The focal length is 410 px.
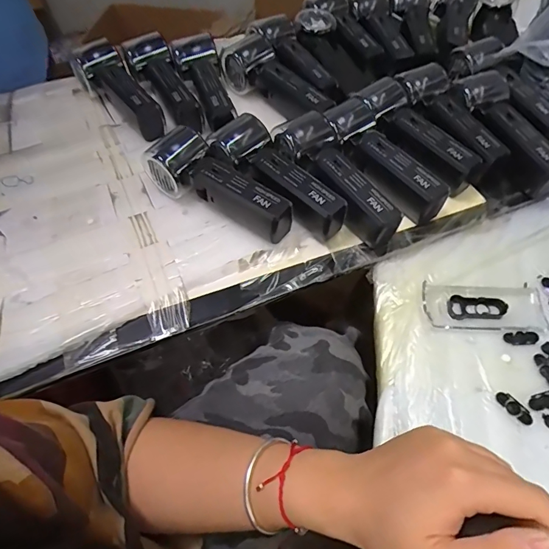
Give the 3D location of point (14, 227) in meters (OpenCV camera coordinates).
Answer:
(-0.267, -0.048, 0.419)

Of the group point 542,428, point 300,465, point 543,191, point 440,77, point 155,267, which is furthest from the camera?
point 440,77

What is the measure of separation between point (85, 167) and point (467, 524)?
1.550 ft

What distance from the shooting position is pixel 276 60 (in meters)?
0.52

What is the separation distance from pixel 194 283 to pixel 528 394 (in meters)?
0.30

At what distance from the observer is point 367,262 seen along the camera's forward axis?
400 millimetres

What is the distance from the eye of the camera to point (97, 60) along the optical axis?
0.52m

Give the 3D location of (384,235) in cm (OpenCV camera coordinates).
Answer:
(10.7, -3.7, 39.4)

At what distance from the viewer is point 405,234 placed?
415 millimetres

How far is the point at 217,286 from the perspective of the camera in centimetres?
38.6

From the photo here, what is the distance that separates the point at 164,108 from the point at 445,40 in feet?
1.26

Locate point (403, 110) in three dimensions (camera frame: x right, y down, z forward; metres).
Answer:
(0.143, -0.182, 0.454)

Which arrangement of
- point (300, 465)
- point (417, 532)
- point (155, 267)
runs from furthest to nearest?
point (155, 267) → point (300, 465) → point (417, 532)

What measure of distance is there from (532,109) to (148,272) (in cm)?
45.2

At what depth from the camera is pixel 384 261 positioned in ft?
1.33

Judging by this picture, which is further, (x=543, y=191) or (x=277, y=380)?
(x=543, y=191)

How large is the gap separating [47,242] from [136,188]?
0.10 meters

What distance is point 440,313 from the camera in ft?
1.22

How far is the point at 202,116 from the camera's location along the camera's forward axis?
0.48 metres

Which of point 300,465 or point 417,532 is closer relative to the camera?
point 417,532

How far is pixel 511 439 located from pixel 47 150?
562 millimetres

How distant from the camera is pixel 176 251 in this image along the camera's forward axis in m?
0.40

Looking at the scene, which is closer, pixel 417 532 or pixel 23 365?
pixel 417 532
